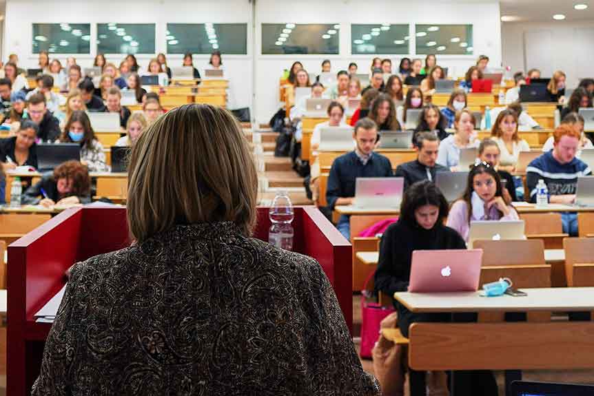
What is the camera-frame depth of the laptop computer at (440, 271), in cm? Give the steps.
Opposite edges: (410, 271), (481, 271)
True size across the view ≈ 28.6 cm
Size in the image = 481 - 410 = 71 px
Focal length ≈ 930 px
Depth = focal length * true size / size in the image = 930 * 28.6 / 71 = 374.6 cm
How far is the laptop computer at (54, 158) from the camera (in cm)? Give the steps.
Opposite edges: (35, 158), (81, 153)
True size across the view ≈ 35.9 cm
Size in the image = sqrt((81 - 35)^2 + (158 - 153)^2) = 46 px
Depth = focal length * true size / size in the image = 930 * 35.9 / 46 = 725.8 cm
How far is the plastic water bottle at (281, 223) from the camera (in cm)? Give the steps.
Opposite edges: (282, 189), (280, 248)
True size across the view ≈ 13.1 cm
Size in the image = sqrt((282 - 280)^2 + (248 - 189)^2) = 59 px
Depth = focal length * true size / size in the image = 930 * 13.1 / 59 = 206.5 cm
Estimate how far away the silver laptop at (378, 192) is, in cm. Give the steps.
Opposite edges: (355, 192), (403, 192)
True size across the view ≈ 32.8 cm
Size in the image = 403 - 355 = 48 px
Depth = focal length * true size / size in the image = 930 * 32.8 / 48 = 635.5 cm
